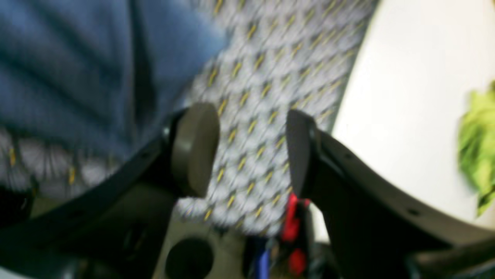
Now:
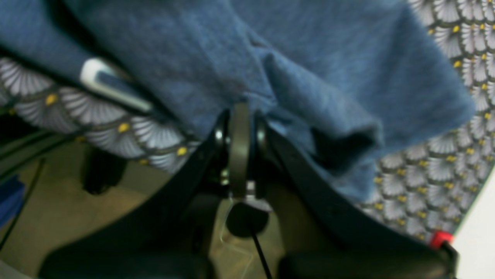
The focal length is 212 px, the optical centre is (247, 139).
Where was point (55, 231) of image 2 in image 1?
out of view
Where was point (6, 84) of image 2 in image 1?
out of view
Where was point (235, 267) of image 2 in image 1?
out of view
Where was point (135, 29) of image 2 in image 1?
out of view
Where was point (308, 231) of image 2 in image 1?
on the gripper
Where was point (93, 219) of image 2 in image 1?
out of view
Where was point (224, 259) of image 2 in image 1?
out of view
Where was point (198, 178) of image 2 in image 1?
on the gripper
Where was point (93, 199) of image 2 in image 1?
out of view
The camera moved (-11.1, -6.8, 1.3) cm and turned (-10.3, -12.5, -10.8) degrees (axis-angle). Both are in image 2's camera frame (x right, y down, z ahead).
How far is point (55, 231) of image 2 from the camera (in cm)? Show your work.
Match in image 1: out of view, so can't triangulate
Depth ≈ 86.4 cm
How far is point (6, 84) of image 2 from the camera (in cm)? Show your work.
Match in image 1: out of view, so can't triangulate
Depth ≈ 11.5 cm
